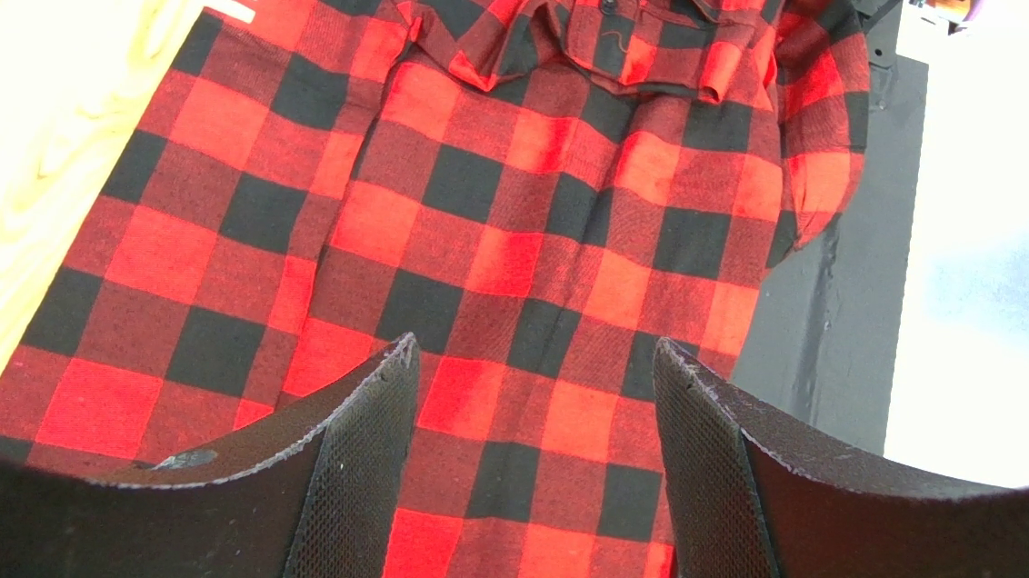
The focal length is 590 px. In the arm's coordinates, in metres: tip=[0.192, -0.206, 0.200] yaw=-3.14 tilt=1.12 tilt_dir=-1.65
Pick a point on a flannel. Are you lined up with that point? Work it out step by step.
Flannel: at (498, 150)
Where the gripper would land if it went straight down: (482, 391)
Offset right in the image: about 0.005 m
Offset up in the image: about 0.148 m
Image right, in the arm's axes = (cos(yaw), sin(yaw)) = (cos(-3.14), sin(-3.14)) = (-1.000, -0.002)
Image up, in the arm's axes = (-sin(yaw), cos(yaw)) = (0.002, -1.000)
Move = offset right * image right + offset up * image up = 0.005 * (-1.000, -0.002) + 0.148 * (0.002, -1.000) = (-0.005, -0.148) m
New position = tip + move = (0.192, -0.206) + (-0.005, -0.148) = (0.187, -0.354) m
Length of the move = sqrt((-0.005)^2 + (-0.148)^2) = 0.148 m
Lined up (within 0.02 m)? 0.148 >= 0.02, so no
